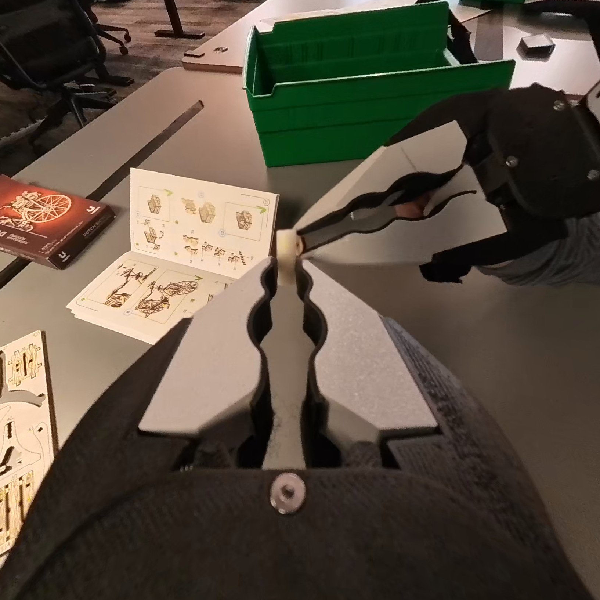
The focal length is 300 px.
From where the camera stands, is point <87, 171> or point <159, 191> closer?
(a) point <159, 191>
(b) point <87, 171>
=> a
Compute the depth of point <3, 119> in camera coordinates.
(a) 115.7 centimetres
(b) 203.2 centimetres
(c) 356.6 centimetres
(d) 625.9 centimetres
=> b
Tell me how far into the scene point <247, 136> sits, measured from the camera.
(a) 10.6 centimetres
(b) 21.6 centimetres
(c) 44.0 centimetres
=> c
